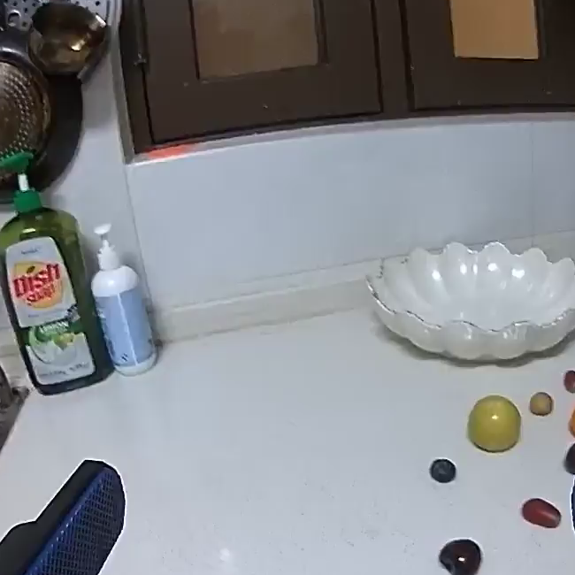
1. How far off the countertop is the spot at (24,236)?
about 8.0 inches
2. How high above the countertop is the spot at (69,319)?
about 3.7 inches
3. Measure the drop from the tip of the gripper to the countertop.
about 8.9 inches
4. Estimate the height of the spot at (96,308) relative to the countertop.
about 3.6 inches
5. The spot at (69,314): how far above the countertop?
about 4.0 inches
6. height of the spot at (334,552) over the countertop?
about 0.0 inches
